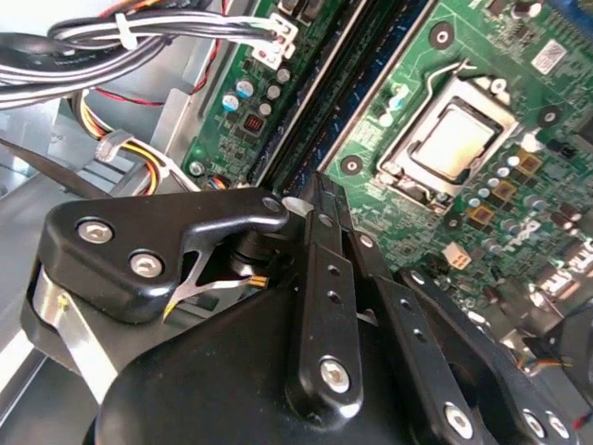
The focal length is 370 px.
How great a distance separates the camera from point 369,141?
19.8cm

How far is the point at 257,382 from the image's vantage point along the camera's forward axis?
65 millimetres

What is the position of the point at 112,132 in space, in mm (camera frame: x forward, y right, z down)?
(170, -85, -41)

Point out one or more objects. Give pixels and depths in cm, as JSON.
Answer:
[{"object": "processor socket", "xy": [460, 140], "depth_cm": 19.2}]

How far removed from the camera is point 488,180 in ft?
0.669

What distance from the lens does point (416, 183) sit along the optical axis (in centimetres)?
20.7

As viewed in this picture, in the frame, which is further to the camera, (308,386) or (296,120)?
(296,120)

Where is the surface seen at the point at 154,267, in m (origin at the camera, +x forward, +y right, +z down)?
(0.074, -0.028, 0.010)

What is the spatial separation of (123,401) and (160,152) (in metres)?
0.170

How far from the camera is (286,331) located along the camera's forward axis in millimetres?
79

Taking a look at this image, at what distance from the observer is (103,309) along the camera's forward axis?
0.071 m

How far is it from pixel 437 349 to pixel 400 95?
0.455ft

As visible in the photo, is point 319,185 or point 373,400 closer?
point 373,400

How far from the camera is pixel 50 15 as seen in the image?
18.0cm

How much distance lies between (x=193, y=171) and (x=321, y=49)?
92mm

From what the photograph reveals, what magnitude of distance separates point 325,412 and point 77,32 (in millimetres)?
129

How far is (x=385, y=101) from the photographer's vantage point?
186 millimetres
